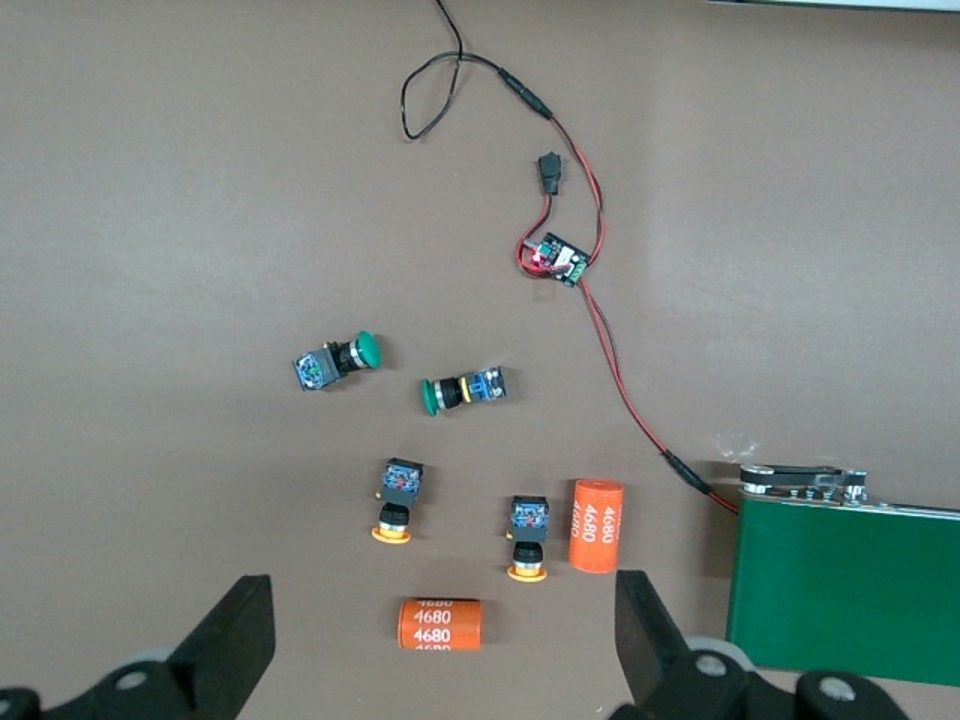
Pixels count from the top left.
Looking down the gripper's axis, how far ahead of the tips is the orange cylinder near <597, 498>?
A. 75 cm
B. 37 cm
C. 19 cm
B
Work out how far left or right the orange cylinder near <597, 498> is from the claw.
A. left: 12 cm
B. right: 12 cm
B
